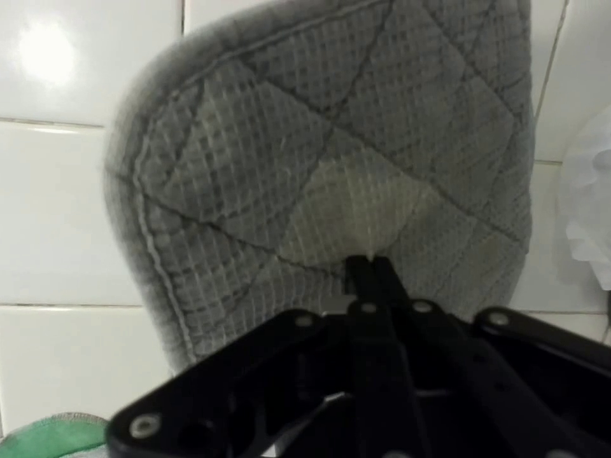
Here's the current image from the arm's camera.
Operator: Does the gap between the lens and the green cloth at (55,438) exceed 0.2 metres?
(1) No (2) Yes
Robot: (2) Yes
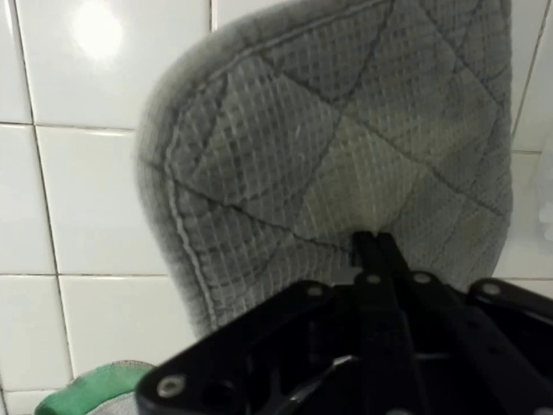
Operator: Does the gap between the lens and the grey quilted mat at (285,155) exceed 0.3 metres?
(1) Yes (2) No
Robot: (2) No
